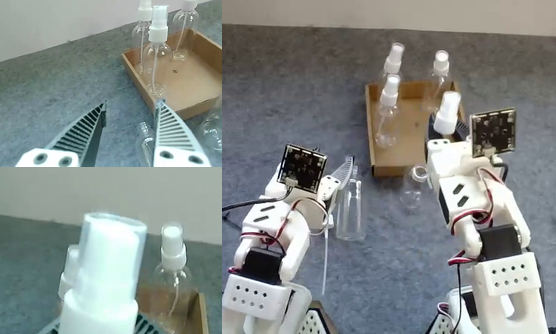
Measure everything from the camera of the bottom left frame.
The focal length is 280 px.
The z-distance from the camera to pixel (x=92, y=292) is 84 millimeters.
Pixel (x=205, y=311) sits 299 millimeters from the camera.
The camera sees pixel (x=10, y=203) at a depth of 520 millimeters.
